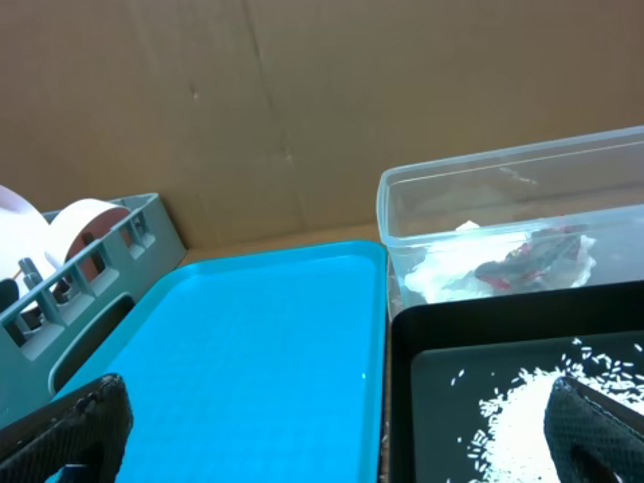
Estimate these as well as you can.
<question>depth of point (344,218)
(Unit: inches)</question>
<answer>25.3 inches</answer>
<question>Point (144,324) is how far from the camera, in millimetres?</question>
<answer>515 millimetres</answer>
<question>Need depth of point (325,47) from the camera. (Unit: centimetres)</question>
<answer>53.9 centimetres</answer>
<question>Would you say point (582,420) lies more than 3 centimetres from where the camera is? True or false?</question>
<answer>True</answer>
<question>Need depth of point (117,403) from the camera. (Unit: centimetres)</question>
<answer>9.2 centimetres</answer>
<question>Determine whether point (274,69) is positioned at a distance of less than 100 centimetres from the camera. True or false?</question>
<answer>True</answer>
